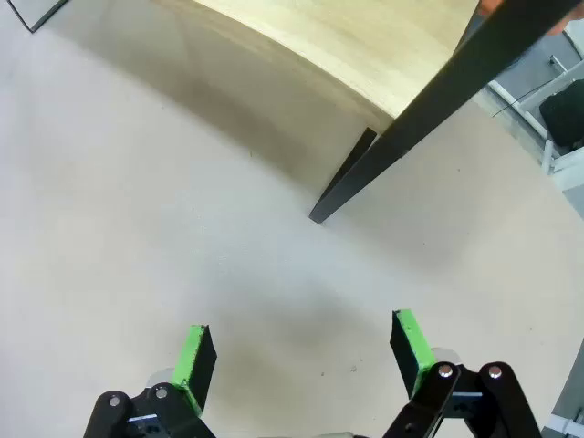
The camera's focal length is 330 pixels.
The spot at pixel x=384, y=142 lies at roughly 12.1 cm from the camera.
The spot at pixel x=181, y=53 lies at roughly 26.3 cm from the camera.
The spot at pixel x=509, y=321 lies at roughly 27.1 cm from the camera.
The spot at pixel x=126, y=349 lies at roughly 22.0 cm from the camera.
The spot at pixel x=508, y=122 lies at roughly 133.9 cm from the camera.
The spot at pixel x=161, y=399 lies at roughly 9.1 cm from the camera.
